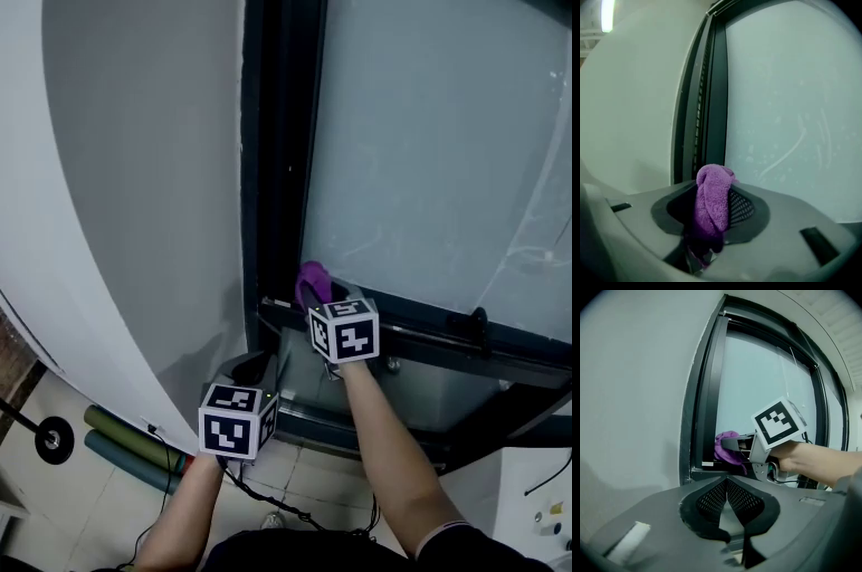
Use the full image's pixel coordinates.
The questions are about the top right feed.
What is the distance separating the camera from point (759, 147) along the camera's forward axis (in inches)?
5.43

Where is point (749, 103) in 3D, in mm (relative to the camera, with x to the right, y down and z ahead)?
(57, -71, 151)

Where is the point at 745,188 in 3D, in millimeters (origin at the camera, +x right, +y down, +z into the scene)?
(27, 49, 79)

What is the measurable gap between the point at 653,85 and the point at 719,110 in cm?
18.4

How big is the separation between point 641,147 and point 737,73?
0.289 metres

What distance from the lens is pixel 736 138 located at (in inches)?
6.62

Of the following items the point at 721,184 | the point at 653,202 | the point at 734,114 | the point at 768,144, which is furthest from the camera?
the point at 734,114

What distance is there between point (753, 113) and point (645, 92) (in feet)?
0.821

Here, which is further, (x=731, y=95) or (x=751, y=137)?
(x=731, y=95)

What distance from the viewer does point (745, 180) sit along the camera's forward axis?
0.488 ft

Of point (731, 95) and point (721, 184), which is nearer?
point (721, 184)

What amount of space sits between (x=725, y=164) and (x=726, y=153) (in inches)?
0.97

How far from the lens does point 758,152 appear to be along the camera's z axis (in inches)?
5.45

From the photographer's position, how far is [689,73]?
0.161 meters

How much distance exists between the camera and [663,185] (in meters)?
0.170

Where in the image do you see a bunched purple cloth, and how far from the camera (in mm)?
(712, 201), 77 mm

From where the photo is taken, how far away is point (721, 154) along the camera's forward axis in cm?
17.5

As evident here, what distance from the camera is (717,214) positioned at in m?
0.073
